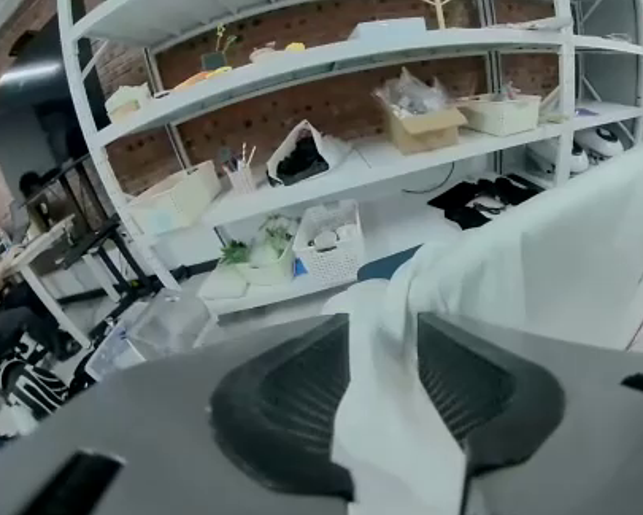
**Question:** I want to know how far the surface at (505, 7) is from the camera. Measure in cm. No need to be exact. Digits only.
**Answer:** 67

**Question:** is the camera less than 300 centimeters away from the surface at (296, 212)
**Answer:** Yep.

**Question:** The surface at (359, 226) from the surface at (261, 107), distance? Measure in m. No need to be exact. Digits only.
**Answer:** 0.89

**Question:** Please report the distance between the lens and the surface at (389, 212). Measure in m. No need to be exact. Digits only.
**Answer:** 1.30

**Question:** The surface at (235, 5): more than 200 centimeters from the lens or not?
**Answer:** Nope.

